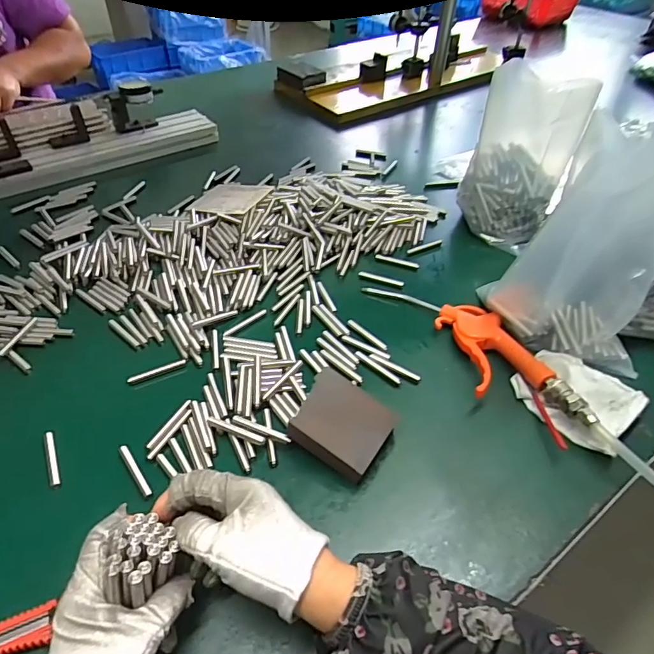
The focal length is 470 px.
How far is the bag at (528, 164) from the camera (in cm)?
62.6
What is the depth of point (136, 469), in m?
0.397
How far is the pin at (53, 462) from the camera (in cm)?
40.8
